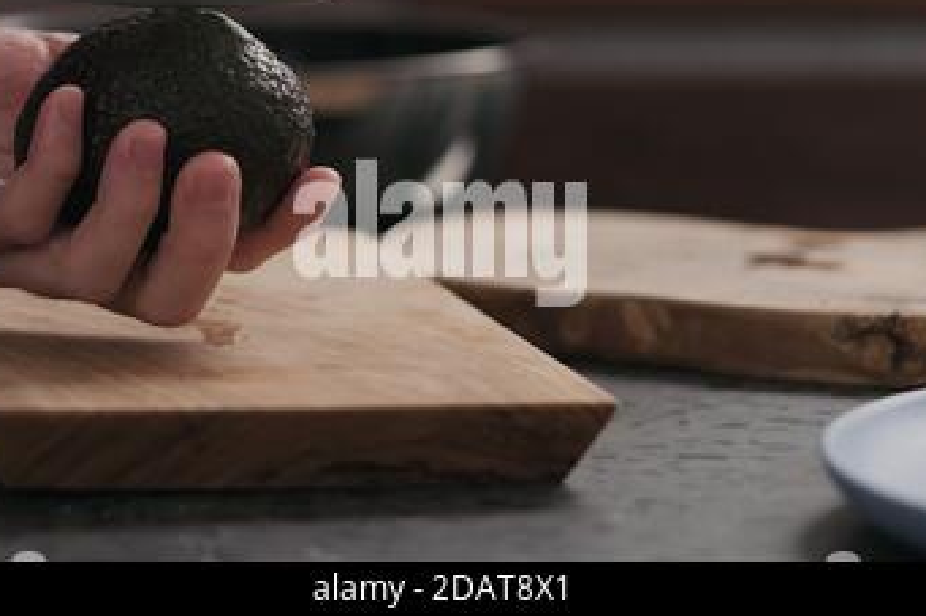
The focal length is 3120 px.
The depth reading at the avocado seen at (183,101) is 84.9 centimeters.
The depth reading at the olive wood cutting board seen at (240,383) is 82.0 centimeters.
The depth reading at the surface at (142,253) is 86.4 centimeters.
